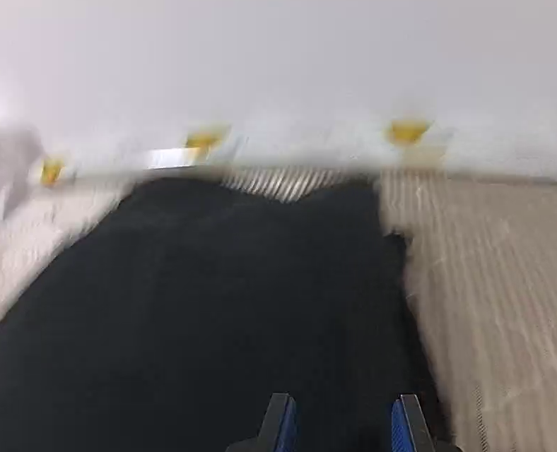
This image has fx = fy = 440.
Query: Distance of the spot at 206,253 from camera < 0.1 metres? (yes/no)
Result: No
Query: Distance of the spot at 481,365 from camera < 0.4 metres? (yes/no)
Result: Yes
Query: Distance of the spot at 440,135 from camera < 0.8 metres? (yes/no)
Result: Yes
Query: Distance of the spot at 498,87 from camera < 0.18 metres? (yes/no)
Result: No
